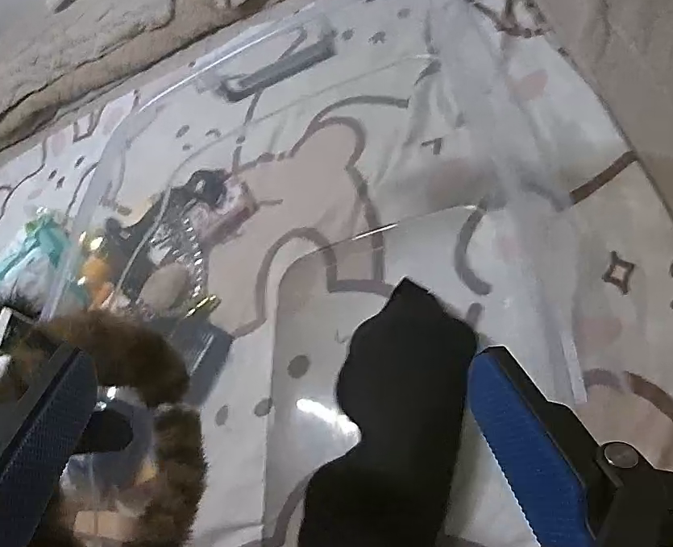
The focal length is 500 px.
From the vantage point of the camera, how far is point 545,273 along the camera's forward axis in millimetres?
349

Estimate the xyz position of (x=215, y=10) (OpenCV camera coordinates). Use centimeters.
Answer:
(-21.4, -47.4, 79.2)

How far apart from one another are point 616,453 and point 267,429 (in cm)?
34.0

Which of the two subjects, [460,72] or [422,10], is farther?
[422,10]

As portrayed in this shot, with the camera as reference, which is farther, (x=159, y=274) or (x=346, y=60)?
(x=346, y=60)

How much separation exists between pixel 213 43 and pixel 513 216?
670 millimetres

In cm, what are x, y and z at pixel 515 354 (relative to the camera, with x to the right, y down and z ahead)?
(12.5, 5.8, 33.1)

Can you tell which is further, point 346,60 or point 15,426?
point 346,60

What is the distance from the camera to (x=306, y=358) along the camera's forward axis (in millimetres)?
408

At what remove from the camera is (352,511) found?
291 mm

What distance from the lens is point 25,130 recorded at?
0.937 meters

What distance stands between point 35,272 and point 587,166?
611mm

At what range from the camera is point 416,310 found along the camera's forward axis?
0.359 metres

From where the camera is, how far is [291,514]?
13.30 inches

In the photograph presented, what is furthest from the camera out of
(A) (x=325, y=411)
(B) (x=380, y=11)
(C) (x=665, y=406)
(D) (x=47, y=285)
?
(B) (x=380, y=11)

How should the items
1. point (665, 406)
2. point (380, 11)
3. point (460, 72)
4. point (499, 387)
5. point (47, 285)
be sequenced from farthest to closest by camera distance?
point (380, 11) > point (47, 285) > point (460, 72) > point (665, 406) > point (499, 387)

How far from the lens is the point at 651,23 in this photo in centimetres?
39.3

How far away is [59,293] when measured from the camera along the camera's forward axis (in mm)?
543

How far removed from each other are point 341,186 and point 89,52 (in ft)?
2.384

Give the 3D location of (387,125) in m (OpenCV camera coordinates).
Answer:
(0.055, -0.153, 0.500)

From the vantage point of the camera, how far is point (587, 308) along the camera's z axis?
320mm

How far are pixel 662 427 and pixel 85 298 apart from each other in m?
0.566

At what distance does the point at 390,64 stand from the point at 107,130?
0.533m
